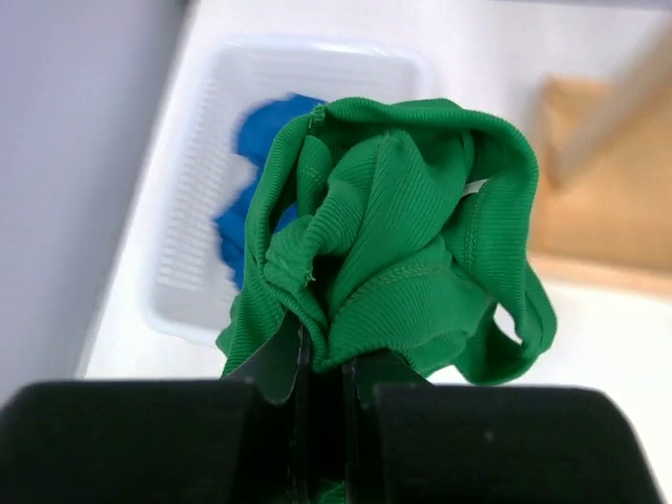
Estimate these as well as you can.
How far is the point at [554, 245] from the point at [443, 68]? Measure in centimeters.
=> approximately 27.9 cm
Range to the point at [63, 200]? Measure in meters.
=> approximately 0.494 m
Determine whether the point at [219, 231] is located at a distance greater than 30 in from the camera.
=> no
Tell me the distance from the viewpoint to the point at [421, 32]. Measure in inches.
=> approximately 22.6 in
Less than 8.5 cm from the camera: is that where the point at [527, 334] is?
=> no
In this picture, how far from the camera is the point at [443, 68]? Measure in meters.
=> approximately 0.558 m
